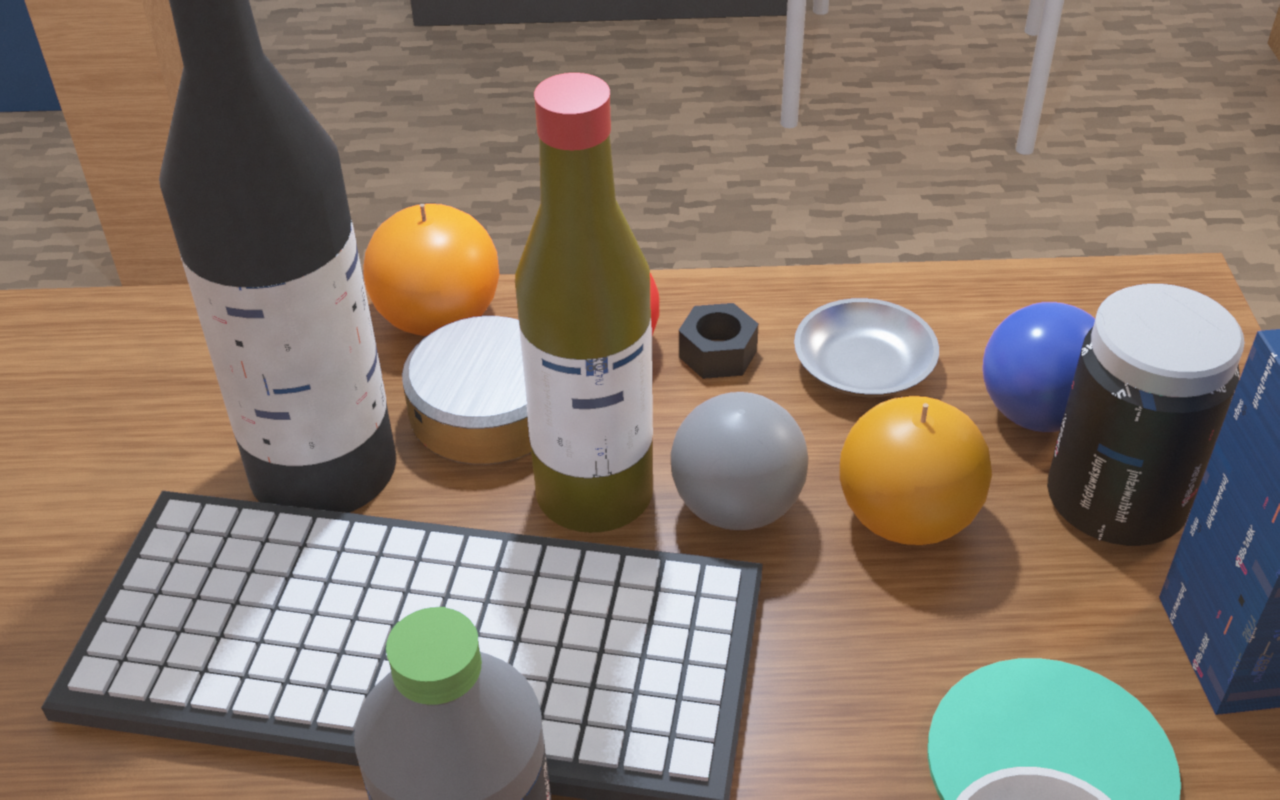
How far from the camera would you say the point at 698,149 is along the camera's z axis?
2327mm

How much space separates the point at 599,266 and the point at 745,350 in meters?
0.191

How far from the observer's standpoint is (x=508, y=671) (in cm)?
50.8

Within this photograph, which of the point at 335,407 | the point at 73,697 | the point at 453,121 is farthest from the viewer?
the point at 453,121

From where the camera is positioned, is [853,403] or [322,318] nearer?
[322,318]

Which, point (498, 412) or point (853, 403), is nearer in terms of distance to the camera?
point (498, 412)

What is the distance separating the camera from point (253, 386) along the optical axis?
0.659m

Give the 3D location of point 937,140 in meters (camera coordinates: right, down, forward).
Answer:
(0.481, -0.420, 2.334)

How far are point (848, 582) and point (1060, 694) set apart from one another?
4.29 inches

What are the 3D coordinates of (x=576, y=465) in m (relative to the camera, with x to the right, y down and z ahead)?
(-0.030, 0.031, 0.679)

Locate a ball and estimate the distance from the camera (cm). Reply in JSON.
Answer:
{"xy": [1035, 363], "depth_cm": 71.4}

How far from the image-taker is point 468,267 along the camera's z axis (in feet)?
2.557

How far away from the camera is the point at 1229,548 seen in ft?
1.972

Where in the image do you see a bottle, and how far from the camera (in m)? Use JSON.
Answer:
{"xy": [584, 322], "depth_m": 0.617}

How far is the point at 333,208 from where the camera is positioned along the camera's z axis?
0.619 meters

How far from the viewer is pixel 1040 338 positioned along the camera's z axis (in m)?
0.715

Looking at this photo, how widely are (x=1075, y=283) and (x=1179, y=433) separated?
22.2 cm

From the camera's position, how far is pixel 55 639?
0.670 metres

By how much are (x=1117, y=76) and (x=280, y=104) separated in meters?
2.152
